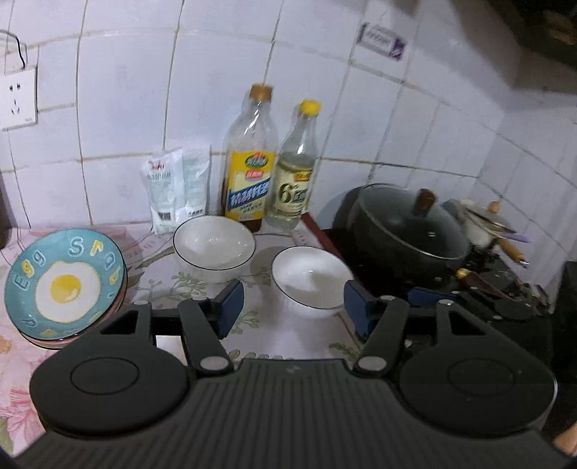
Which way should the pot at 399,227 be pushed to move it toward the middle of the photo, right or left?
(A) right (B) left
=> (B)
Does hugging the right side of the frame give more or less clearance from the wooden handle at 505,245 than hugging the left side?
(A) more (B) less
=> (B)
